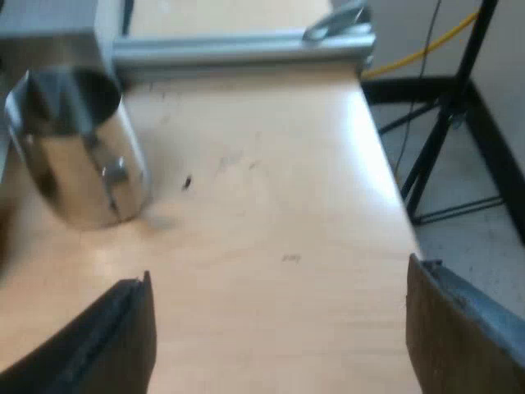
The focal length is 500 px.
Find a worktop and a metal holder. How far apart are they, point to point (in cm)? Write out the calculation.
Worktop: at (271, 189), depth ≈ 39.4 cm
Metal holder: at (78, 156), depth ≈ 30.8 cm
Gap across the image ≈ 11.9 cm
Depth gap = 39.4 − 30.8 = 8.6 cm
Total distance = √(gap across the image² + depth gap²) = √(11.9² + 8.6²) = 14.7 cm
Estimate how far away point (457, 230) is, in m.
1.37
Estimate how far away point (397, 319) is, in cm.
32.3
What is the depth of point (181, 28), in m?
0.54
